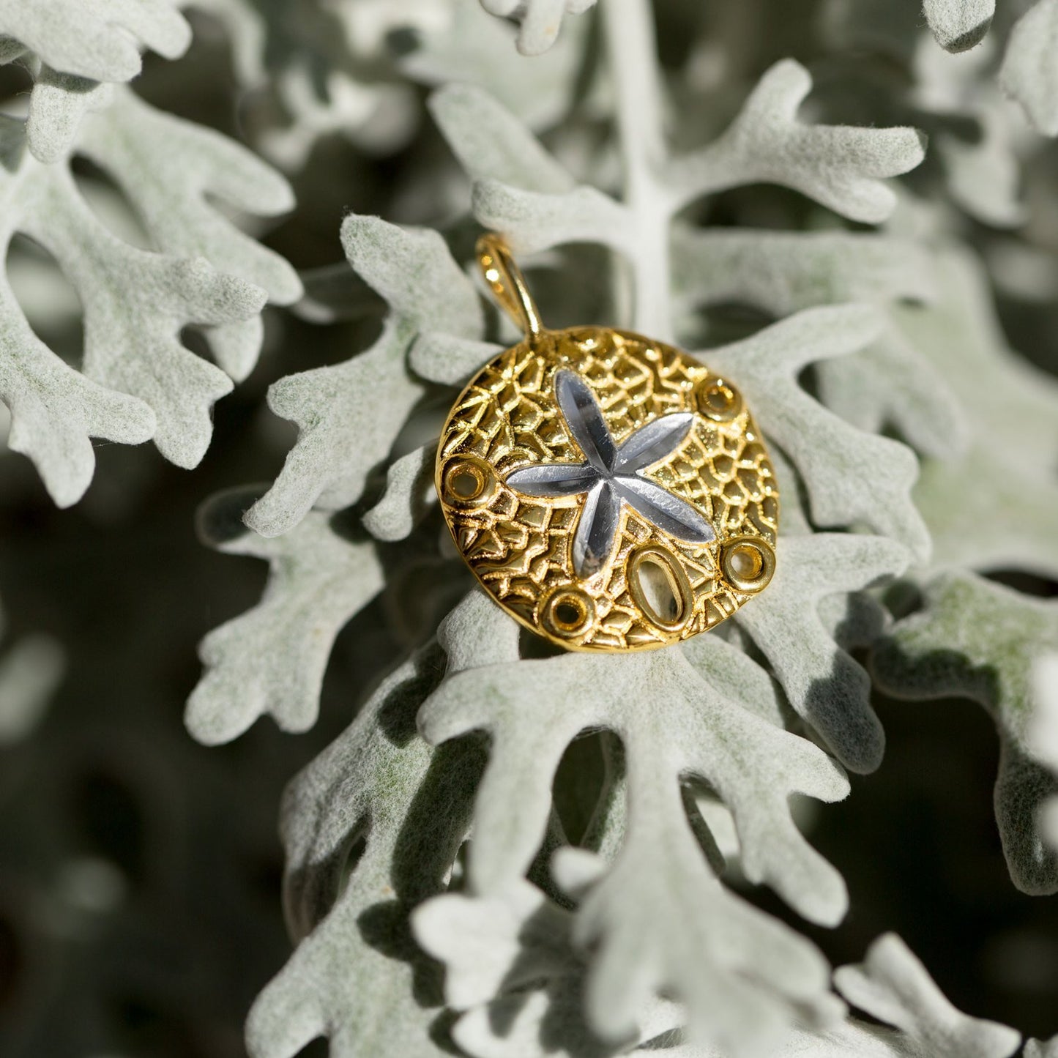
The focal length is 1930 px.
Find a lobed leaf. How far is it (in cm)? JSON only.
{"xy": [278, 622], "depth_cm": 12.6}
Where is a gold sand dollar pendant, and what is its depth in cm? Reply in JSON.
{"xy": [604, 482], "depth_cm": 11.9}
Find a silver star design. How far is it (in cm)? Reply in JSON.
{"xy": [611, 475], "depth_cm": 12.0}
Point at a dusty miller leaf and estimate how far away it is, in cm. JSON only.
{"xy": [364, 381], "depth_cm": 12.2}
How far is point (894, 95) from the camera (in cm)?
15.0
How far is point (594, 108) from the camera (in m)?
0.156
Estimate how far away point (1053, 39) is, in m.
0.113
